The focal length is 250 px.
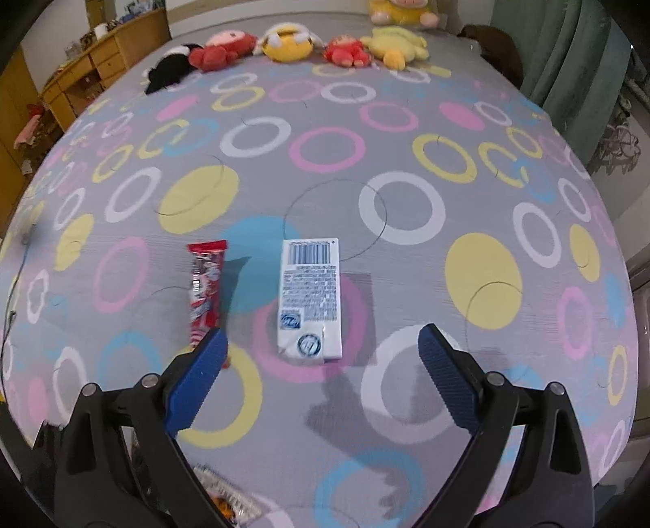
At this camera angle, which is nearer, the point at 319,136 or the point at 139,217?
the point at 139,217

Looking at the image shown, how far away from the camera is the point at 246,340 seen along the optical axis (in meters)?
0.207

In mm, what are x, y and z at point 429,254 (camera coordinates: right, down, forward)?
(108, -7, 245)

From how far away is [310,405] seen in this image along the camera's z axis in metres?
0.183

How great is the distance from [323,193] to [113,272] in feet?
0.933

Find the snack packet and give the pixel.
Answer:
(227,501)

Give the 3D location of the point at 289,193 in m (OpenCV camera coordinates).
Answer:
(-0.041, -0.077, 0.277)

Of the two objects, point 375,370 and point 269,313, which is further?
point 269,313

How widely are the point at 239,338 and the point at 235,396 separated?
5.3 centimetres

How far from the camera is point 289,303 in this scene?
157 mm

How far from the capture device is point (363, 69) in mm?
460

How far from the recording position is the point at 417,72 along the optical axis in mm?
474

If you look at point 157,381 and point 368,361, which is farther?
point 368,361

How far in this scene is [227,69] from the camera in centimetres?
49.1

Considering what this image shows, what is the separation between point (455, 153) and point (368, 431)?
380mm

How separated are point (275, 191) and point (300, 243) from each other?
0.424 ft

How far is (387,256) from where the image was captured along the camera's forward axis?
0.244 metres

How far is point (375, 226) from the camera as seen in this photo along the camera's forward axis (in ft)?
0.847
